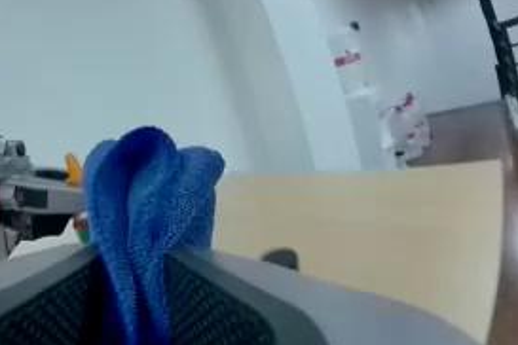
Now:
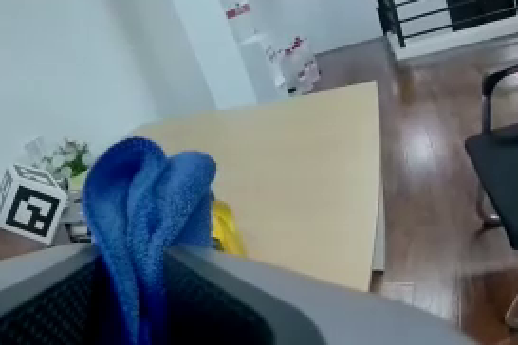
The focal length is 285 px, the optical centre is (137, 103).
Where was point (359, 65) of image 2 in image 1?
[474, 132]
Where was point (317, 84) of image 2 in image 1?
[427, 149]
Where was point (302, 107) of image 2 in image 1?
[414, 181]
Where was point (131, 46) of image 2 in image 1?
[230, 87]
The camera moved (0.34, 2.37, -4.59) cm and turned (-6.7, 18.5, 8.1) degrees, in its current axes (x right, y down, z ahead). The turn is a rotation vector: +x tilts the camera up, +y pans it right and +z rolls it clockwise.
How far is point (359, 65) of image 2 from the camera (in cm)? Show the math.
Match in image 1: (474, 132)
Lens distortion: too large to triangulate
Depth ≈ 294.4 cm
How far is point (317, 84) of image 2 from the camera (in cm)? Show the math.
Match in image 1: (427, 149)
Lens distortion: too large to triangulate
Depth ≈ 303.2 cm
